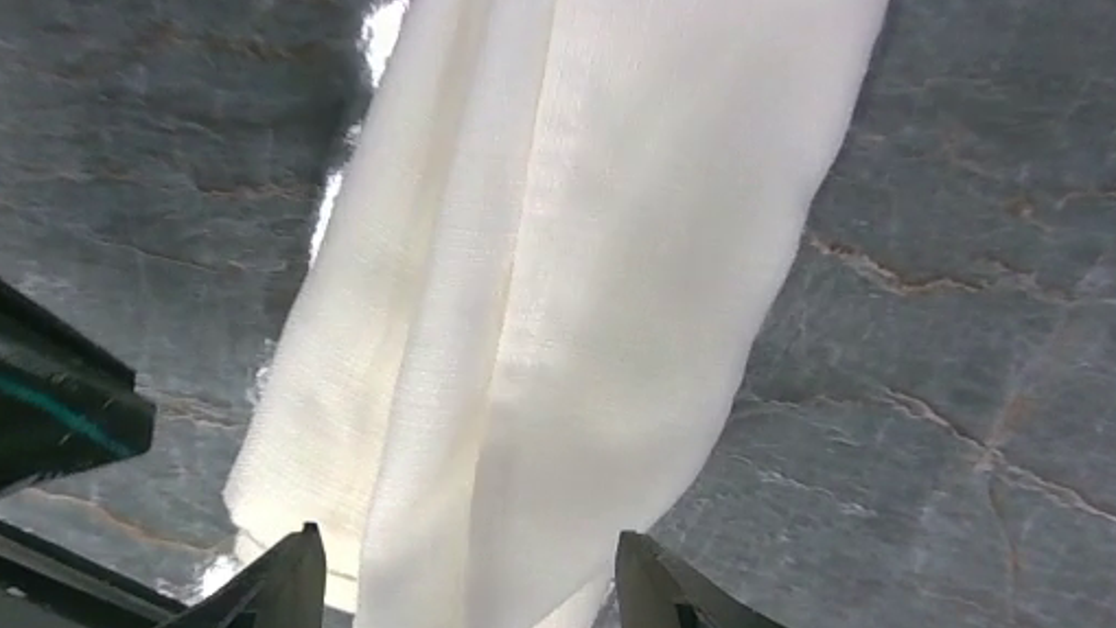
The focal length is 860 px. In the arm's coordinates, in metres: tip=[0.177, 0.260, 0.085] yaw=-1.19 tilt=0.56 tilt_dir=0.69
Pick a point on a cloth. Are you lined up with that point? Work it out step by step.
Cloth: pixel (607, 123)
Going straight down, the gripper lands at: (508, 460)
Gap right in the image ≈ 0.018 m
Gap up in the image ≈ 0.070 m
Image right, in the arm's axes = (cos(yaw), sin(yaw)) = (cos(-1.19), sin(-1.19)) = (0.372, -0.928)
Image up, in the arm's axes = (-sin(yaw), cos(yaw)) = (0.928, 0.372)
Move = gap right × image right + gap up × image up = 0.018 × (0.372, -0.928) + 0.070 × (0.928, 0.372) = (0.072, 0.009) m
New position = tip + move = (0.177, 0.260) + (0.072, 0.009) = (0.249, 0.269) m
Distance to move = √(0.072² + 0.009²) = 0.073 m
Lined up (within 0.02 m)? 0.073 ≥ 0.02, so no
